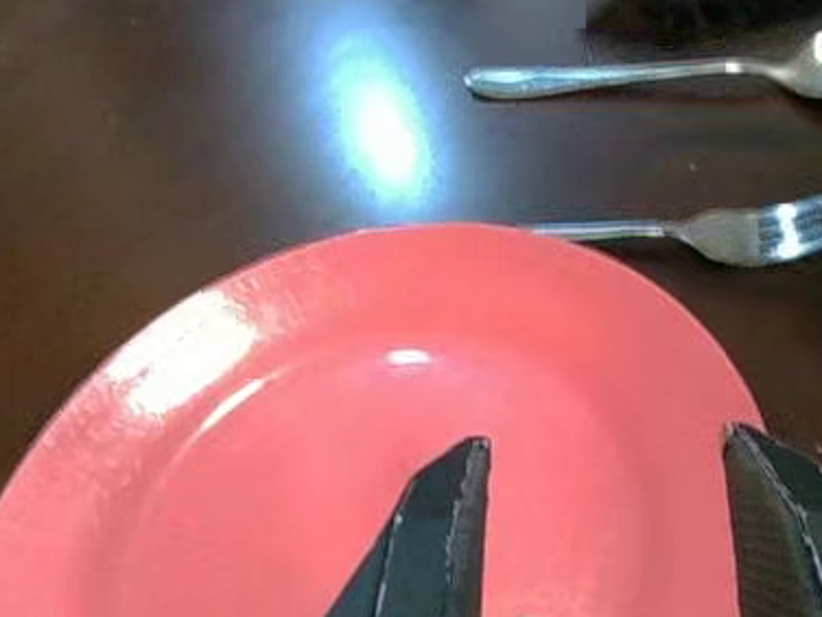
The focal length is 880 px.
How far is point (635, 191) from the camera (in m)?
0.317
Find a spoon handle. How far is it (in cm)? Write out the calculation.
Location: (495, 82)
Opposite edges: (466, 85), (770, 72)
Span in pixels = sqrt((770 - 466)**2 + (85 - 72)**2) = 304 px
Physical span ~ 12.5 cm
Depth = focal length * physical span / span in pixels = 880 * 12.5 / 304 = 36.2 cm
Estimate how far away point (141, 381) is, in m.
0.274
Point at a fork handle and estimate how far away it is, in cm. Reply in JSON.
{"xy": [606, 228], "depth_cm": 30.4}
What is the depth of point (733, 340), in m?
0.266
